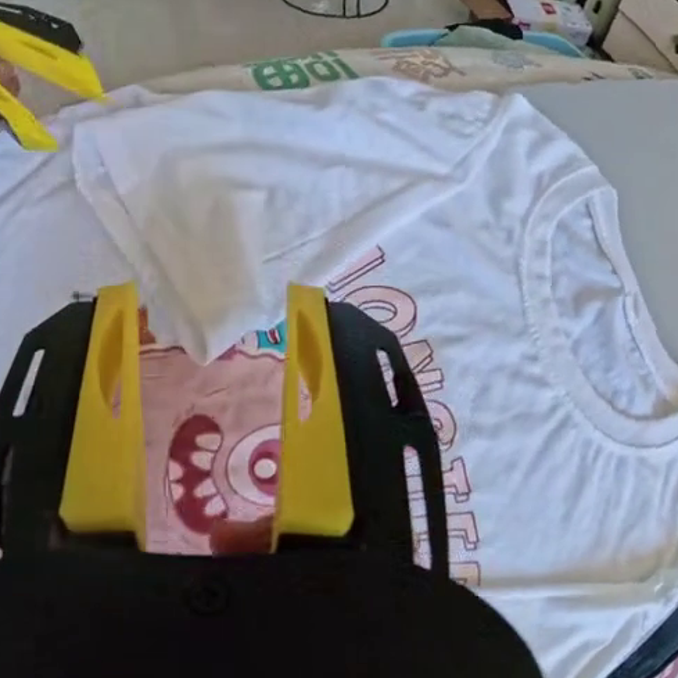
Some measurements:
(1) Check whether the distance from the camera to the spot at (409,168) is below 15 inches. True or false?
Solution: True
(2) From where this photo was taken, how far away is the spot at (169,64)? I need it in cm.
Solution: 94.2
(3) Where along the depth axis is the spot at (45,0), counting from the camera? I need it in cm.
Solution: 99.5
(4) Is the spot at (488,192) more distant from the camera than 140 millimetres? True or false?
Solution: True
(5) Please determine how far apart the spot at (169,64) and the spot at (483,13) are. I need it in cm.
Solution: 103.1
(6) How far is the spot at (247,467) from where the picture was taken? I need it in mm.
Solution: 193
